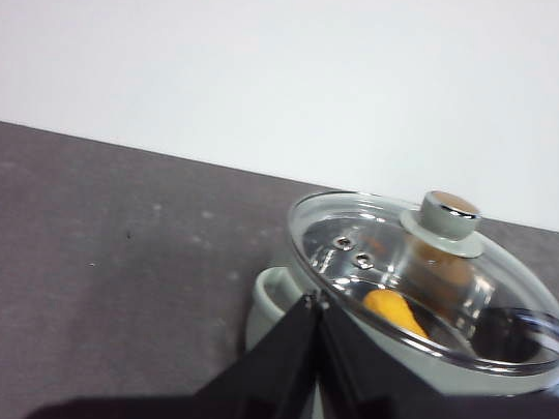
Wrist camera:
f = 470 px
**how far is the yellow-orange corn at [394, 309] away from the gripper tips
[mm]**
276

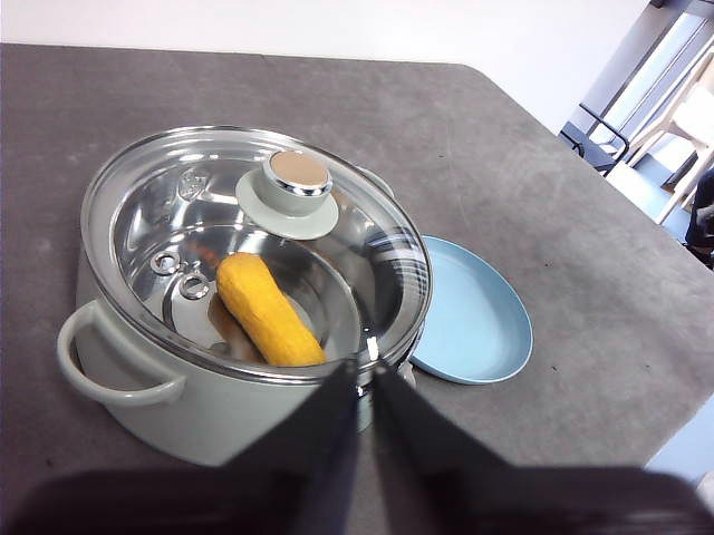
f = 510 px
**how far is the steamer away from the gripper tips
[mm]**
292

